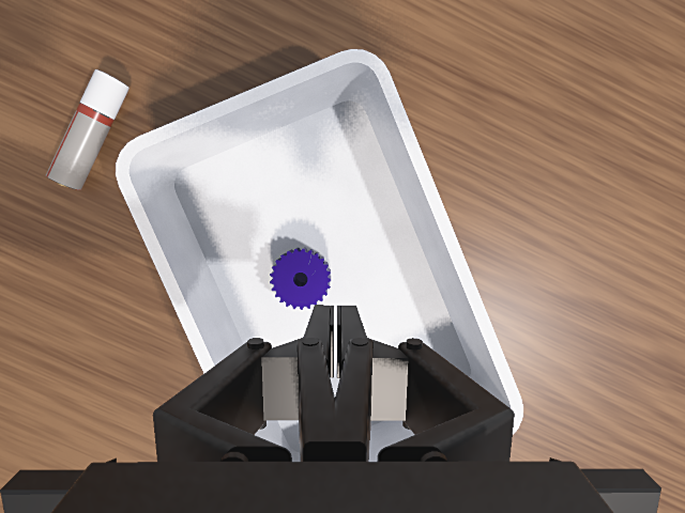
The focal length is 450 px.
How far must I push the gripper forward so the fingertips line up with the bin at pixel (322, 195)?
0.111 meters
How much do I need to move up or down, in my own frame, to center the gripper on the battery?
0.075 meters up
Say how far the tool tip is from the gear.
0.082 meters
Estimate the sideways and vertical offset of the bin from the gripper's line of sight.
0.008 meters left; 0.039 meters up
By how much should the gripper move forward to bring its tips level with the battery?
0.100 meters
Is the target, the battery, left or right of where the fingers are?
left
